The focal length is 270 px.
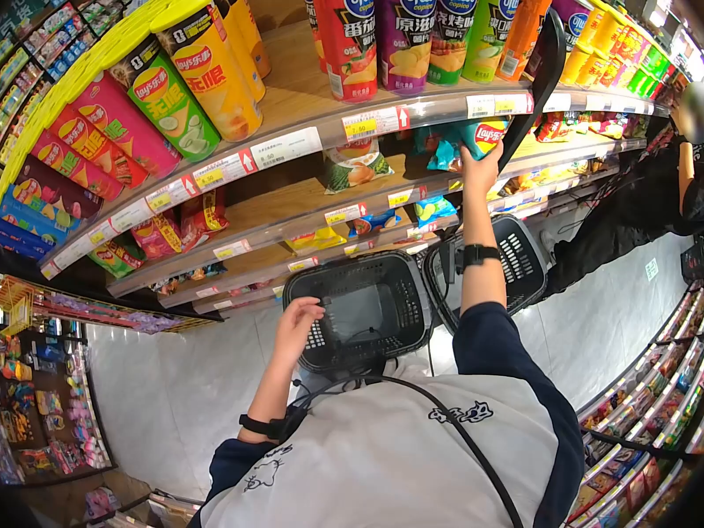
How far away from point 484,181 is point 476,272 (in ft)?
0.55

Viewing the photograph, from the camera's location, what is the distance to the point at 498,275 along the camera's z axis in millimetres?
373

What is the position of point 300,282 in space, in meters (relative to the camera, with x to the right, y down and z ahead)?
(-0.200, 0.073, 1.051)

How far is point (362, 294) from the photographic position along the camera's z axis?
132.3cm

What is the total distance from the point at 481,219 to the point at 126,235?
0.80 metres

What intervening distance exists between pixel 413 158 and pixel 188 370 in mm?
1670

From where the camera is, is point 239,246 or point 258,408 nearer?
point 258,408

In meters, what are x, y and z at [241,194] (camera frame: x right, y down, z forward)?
(-0.308, -0.191, 0.697)

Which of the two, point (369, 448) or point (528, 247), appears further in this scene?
point (528, 247)

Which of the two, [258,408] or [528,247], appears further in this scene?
[528,247]

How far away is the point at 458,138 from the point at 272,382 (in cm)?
53.9

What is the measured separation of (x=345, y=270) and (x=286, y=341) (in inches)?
28.13

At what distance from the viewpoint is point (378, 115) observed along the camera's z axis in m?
0.33

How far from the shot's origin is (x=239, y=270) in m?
0.85

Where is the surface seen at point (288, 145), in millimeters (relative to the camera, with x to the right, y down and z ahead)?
(-86, -159, 334)

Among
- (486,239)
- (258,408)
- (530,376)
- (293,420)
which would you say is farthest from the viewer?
(486,239)

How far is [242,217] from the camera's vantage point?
1.952 ft

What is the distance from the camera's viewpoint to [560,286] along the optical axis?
982 millimetres

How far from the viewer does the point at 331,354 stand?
3.924 ft

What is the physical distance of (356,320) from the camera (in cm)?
131.7

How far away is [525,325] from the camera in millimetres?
1264

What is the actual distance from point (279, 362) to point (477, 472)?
312 mm

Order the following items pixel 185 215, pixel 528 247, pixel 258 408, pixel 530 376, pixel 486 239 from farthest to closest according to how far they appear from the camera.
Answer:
1. pixel 528 247
2. pixel 185 215
3. pixel 486 239
4. pixel 258 408
5. pixel 530 376
